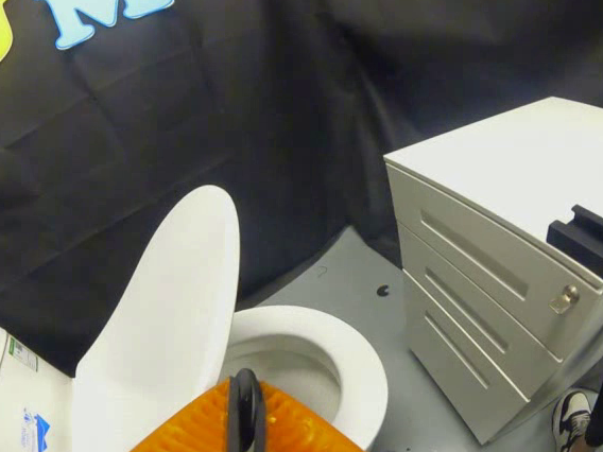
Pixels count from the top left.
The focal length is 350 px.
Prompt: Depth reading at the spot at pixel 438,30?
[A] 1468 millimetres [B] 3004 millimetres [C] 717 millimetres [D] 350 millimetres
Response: C

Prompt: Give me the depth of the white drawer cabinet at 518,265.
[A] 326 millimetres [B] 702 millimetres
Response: A

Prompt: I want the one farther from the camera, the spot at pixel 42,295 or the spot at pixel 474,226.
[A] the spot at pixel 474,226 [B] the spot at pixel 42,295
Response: B

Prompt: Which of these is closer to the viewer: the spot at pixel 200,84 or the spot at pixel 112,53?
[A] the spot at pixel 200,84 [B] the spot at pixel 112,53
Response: B

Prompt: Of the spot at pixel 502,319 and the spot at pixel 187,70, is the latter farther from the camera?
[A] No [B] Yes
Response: B

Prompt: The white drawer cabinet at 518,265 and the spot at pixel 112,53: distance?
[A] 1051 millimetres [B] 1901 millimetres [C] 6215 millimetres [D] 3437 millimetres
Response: A

